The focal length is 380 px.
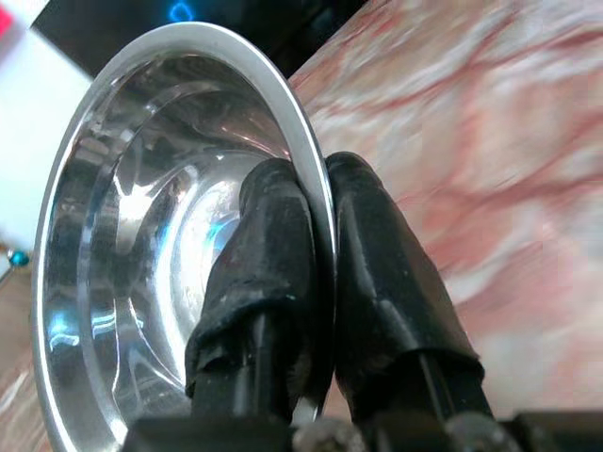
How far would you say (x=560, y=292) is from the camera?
0.187 metres

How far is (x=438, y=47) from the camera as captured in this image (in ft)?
1.396

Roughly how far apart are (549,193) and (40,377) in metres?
0.269

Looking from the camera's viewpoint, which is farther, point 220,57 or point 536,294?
point 536,294

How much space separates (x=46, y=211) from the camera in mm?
153

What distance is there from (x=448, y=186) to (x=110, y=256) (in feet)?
0.758

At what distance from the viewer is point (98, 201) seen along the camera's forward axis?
0.517 ft

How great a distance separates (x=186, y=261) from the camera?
151 millimetres

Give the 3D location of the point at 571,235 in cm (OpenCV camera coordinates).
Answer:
(14.3, 0.8, 20.1)

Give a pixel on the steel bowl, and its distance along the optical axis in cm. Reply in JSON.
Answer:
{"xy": [141, 235], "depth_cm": 15.8}

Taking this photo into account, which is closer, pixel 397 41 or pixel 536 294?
pixel 536 294

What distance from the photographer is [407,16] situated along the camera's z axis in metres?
0.552

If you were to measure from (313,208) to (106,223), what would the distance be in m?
0.120

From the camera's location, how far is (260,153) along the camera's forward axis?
5.04 inches

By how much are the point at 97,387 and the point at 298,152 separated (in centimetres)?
12.8

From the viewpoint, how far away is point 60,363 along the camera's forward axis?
14.5cm

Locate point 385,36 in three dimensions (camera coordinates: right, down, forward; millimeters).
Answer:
(123, -272, 558)

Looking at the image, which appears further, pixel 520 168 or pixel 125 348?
pixel 520 168
